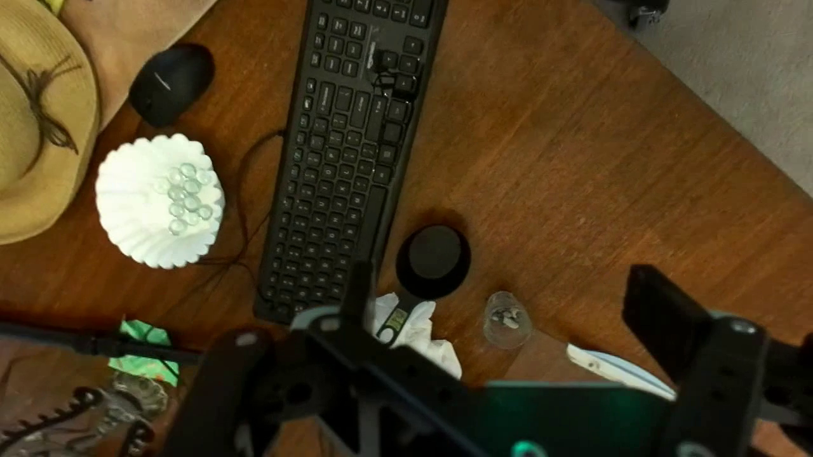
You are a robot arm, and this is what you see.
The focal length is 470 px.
Quick one: is the white fluted bowl at (143,203) under 20 cm wide? Return JSON. Answer: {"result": true}
Can you estimate how far the black keyboard at (343,152) is from the white fluted bowl at (143,203) in cm? Return JSON. Answer: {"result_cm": 25.3}
